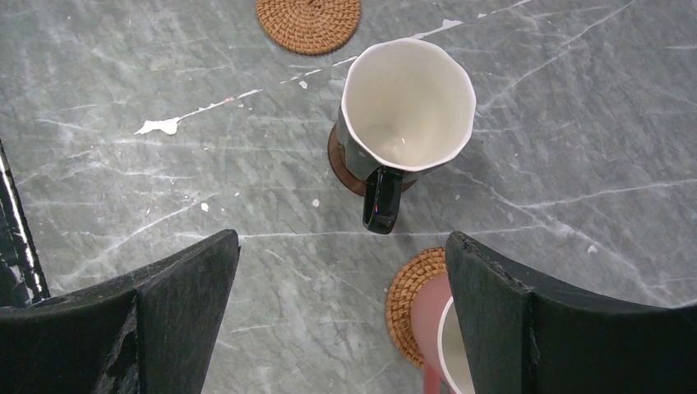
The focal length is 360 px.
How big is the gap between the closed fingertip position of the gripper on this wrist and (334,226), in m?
0.17

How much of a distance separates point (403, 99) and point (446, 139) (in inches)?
2.10

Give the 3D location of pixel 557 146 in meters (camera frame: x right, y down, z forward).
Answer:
(0.202, -0.049, 0.352)

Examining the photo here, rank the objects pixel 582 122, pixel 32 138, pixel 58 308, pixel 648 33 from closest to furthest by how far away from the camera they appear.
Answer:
pixel 58 308 → pixel 32 138 → pixel 582 122 → pixel 648 33

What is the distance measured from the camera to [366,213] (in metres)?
0.25

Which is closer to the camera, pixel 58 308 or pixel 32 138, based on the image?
pixel 58 308

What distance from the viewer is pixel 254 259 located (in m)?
0.30

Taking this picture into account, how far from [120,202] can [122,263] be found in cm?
5.2

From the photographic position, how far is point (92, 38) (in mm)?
318

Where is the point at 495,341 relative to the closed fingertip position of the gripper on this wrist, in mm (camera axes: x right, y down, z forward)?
(44, 21, -52)

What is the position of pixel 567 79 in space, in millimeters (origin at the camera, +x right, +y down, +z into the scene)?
(220, -121, 366)

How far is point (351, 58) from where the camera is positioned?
343 millimetres

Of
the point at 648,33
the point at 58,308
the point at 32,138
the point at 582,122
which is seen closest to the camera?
the point at 58,308

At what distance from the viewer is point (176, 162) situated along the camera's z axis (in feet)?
1.01

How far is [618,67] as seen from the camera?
0.38m

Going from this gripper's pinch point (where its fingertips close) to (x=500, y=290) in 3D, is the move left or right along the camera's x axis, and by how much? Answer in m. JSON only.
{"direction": "right", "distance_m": 0.044}

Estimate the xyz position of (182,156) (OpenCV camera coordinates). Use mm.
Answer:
(-151, -34, 310)

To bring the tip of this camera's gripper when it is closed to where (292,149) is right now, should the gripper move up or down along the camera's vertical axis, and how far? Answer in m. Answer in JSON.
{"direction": "up", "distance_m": 0.060}

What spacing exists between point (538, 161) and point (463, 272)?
270 millimetres

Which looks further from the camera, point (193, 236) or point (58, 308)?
point (193, 236)

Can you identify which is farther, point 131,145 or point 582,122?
point 582,122

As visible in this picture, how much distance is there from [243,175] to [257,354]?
15.1 cm

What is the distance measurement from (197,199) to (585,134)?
0.38m

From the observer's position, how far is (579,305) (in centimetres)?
6.7

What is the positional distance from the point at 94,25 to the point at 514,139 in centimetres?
40.6

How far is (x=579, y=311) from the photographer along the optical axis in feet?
0.20

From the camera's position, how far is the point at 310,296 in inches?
11.93
